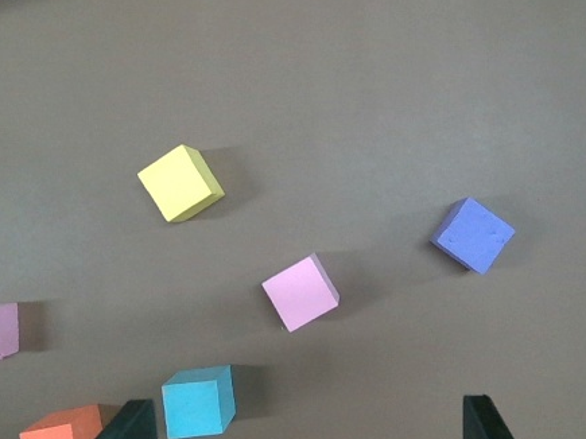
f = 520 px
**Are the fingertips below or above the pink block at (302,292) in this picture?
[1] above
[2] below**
2

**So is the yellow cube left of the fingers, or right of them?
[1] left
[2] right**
1

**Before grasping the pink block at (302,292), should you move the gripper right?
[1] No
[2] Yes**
1

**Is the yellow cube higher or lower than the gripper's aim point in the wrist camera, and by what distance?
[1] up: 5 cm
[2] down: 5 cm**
1

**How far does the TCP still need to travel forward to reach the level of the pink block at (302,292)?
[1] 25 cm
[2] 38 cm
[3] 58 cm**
2

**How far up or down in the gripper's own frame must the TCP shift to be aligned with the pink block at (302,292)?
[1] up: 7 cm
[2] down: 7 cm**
2

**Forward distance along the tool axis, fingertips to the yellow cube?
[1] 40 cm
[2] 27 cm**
1

